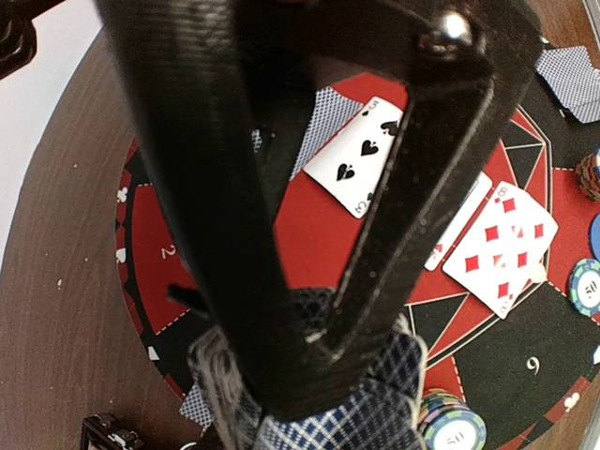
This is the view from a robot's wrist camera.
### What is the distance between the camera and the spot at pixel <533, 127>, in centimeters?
about 20.7 cm

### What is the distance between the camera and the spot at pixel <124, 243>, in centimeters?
about 25.7 cm

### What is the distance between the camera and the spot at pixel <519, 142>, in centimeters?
about 20.7 cm

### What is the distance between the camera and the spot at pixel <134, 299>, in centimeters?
about 24.3 cm

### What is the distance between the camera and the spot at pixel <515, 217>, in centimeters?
about 19.2 cm

